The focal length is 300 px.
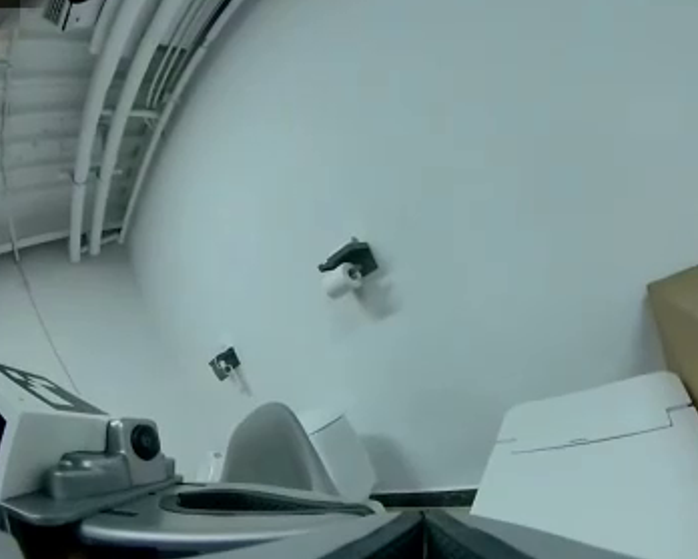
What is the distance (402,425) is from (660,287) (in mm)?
972

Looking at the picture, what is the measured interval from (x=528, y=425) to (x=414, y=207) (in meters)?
0.687

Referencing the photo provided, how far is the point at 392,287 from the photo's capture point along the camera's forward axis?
39.54 inches

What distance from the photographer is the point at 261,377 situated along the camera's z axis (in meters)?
1.578

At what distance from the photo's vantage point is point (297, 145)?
1.178 meters

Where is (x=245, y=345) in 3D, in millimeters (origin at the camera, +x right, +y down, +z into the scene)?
(-558, 331, 1611)

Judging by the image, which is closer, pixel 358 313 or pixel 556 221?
pixel 556 221

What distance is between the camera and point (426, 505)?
1035 millimetres

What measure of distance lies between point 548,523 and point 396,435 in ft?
2.912

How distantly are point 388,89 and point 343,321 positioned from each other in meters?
0.799

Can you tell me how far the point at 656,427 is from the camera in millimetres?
279

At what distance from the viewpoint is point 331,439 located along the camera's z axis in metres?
0.956

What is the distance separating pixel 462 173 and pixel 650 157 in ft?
1.598

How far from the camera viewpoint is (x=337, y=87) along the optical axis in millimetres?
1035

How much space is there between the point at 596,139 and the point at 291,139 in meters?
1.010

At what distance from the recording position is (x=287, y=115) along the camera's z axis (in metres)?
1.191

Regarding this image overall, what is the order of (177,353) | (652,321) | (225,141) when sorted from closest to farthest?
(652,321)
(225,141)
(177,353)

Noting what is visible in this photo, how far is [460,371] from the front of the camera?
2.900ft

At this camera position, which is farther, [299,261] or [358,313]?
[299,261]

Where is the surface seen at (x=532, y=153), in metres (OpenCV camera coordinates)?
(0.443, -0.350, 0.690)

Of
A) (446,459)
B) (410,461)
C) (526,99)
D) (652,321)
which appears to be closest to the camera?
(652,321)

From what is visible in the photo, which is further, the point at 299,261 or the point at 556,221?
the point at 299,261

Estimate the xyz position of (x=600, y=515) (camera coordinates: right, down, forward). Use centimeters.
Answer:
(30.9, 28.7, 21.6)
